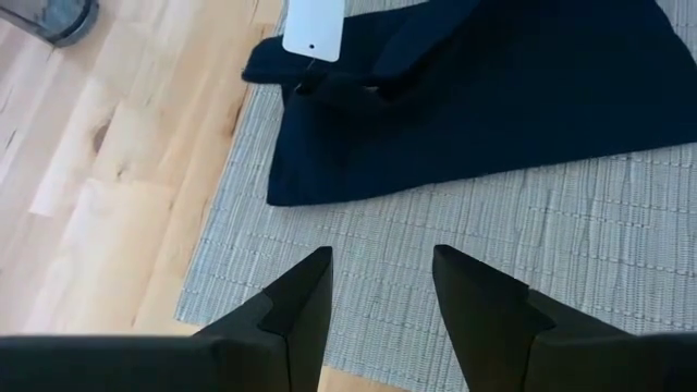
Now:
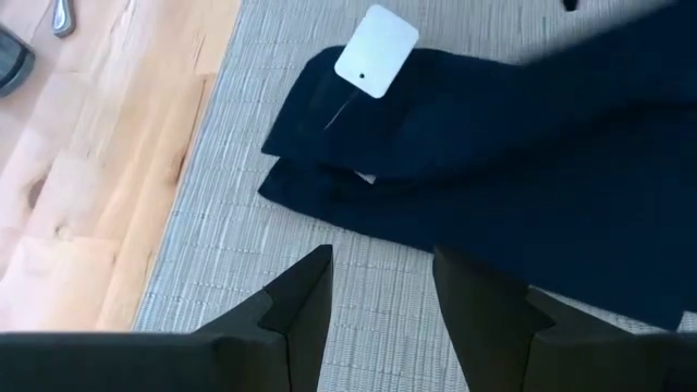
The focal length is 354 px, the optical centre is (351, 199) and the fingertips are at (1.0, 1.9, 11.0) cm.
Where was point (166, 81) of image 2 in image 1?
[223, 30]
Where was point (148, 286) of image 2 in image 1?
[203, 232]
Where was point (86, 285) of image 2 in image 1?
[145, 227]
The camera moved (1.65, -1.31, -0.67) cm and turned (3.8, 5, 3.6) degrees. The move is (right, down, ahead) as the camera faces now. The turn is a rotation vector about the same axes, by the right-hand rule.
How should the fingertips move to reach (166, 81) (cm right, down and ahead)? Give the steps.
Match in image 1: (223, 30)
Lens distortion: small
Corrected for the turn = (223, 30) rotated by (-3.8, -5, -3.6) degrees = (181, 62)
Disparity in y = 62 - 81 = -19 px
Pixels from centre = 62 - 199 = -137 px
Depth = (focal length × move down - pixels from centre × move ahead) / disparity = (354 × (-1.31) - (-137) × (-0.67)) / (-19) = (-463.74 - 91.79) / (-19) = -555.53 / (-19) = 29.2 cm
Right of the camera ≈ -15.4 cm
Down from the camera ≈ -9.9 cm
From the fingertips = (right, down, depth) - fingertips = (-15.4, -9.9, 29.2) - (1.0, 1.9, 11.0) = (-16.4, -11.8, 18.2) cm
Between the fingers? no
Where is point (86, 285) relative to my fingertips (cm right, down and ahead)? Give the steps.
Match in image 1: (145, 227)
Lens distortion: small, but there's too little parallax to triangulate reliably
Estimated depth ≈ 23.7 cm
Right of the camera ≈ -18.0 cm
Down from the camera ≈ 5.9 cm
From the fingertips = (right, down, depth) - fingertips = (-18.0, 5.9, 23.7) - (1.0, 1.9, 11.0) = (-19.0, 4.0, 12.7) cm
Between the fingers? no
